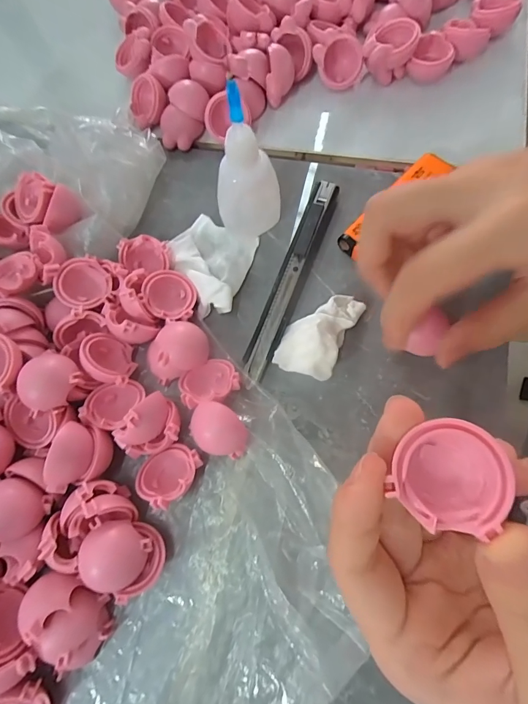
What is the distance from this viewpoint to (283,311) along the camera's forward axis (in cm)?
20.7

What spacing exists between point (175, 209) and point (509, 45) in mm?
264

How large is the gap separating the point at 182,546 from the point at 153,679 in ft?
0.183

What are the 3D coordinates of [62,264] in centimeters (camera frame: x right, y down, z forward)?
(-11.2, -4.8, 20.2)

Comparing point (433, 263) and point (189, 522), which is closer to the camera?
point (433, 263)

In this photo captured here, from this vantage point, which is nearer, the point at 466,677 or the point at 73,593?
the point at 466,677

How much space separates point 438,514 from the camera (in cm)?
10.0

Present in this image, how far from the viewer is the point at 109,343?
203 millimetres

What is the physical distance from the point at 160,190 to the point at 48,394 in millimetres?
150

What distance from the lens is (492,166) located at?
5.65 inches

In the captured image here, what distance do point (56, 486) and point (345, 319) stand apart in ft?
0.540

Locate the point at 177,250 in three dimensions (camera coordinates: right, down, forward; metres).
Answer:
(-0.051, -0.061, 0.217)

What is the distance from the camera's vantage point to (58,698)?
16.5 cm

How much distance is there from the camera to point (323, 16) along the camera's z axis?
25.8 centimetres

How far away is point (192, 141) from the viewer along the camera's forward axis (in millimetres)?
250

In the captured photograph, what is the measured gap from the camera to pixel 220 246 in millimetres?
230

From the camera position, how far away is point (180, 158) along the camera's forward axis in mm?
253

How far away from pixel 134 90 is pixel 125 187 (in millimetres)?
88

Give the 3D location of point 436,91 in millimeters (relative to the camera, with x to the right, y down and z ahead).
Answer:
(118, -179, 251)

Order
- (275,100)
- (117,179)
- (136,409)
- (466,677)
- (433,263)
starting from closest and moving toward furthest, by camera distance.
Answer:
(466,677) < (433,263) < (136,409) < (117,179) < (275,100)

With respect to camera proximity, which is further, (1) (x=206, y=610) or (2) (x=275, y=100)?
(2) (x=275, y=100)

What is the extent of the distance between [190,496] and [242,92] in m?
0.256

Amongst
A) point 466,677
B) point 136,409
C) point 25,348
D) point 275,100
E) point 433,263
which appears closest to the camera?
point 466,677
